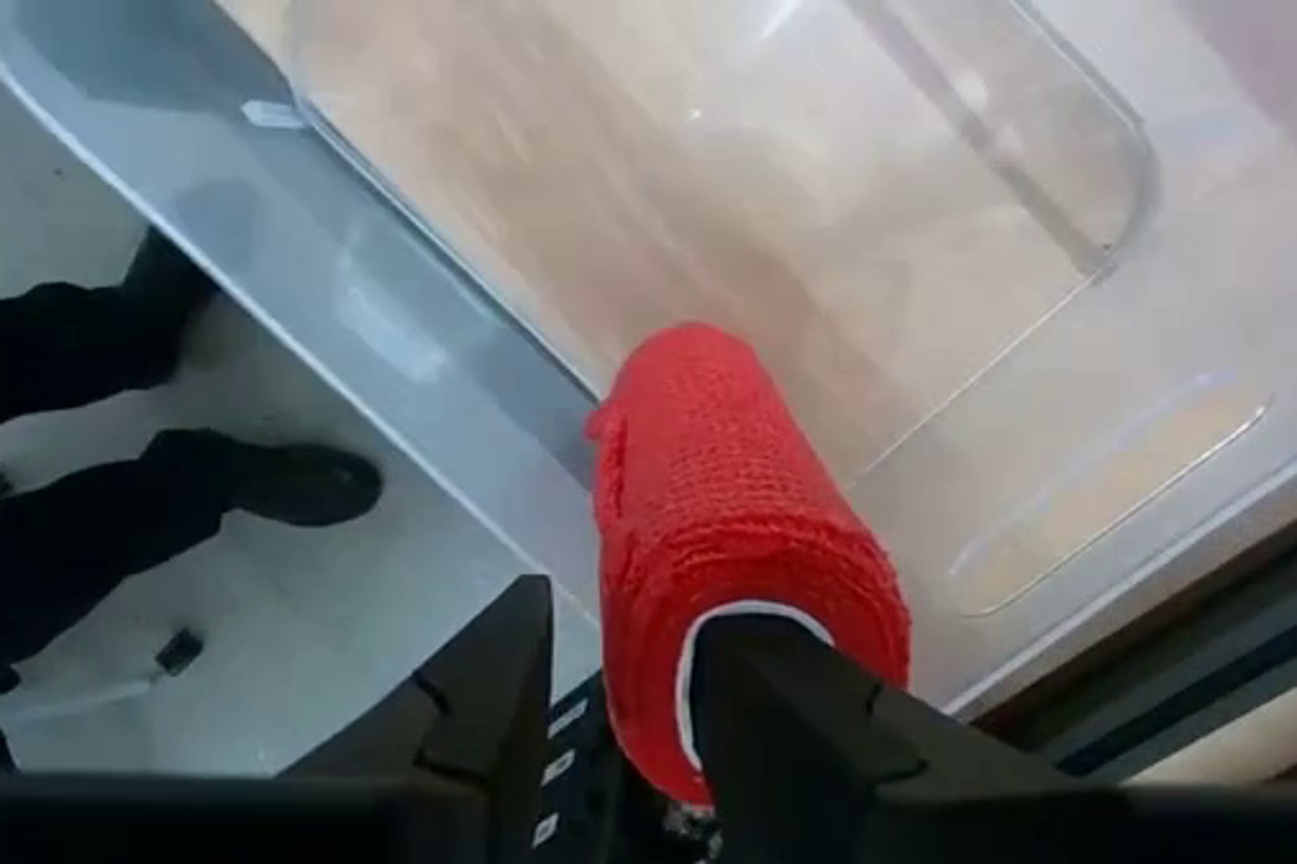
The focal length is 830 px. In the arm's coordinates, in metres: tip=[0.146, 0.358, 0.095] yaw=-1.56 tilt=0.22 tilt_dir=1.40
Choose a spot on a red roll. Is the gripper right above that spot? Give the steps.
Red roll: pixel (734, 537)
Spot straight below the gripper: (620, 607)
Offset right in the picture ≈ 0.013 m
Offset up in the picture ≈ 0.016 m
Picture right, in the arm's axes = (cos(yaw), sin(yaw)) = (cos(-1.56), sin(-1.56)) = (0.011, -1.000)
Picture up, in the arm's axes = (-sin(yaw), cos(yaw)) = (1.000, 0.011)
Move = offset right × picture right + offset up × picture up = 0.013 × (0.011, -1.000) + 0.016 × (1.000, 0.011) = (0.016, -0.013) m
Goal = tip + move = (0.146, 0.358) + (0.016, -0.013) = (0.162, 0.345) m
Length of the move = √(0.016² + (-0.013)²) = 0.021 m
Lined up (within 0.02 m)? 0.021 ≥ 0.02, so no
